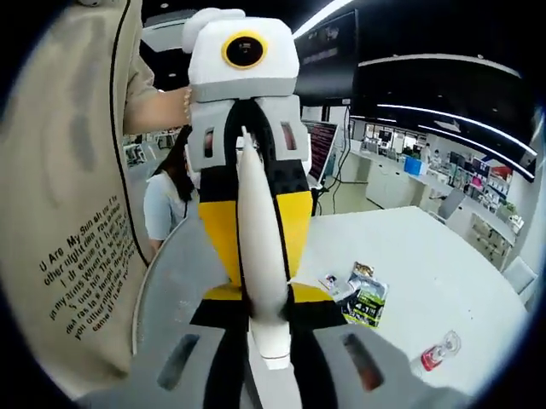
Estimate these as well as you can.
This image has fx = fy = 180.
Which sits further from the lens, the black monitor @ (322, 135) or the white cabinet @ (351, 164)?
white cabinet
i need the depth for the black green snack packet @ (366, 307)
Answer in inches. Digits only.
12.5
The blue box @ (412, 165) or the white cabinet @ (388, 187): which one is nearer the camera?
blue box
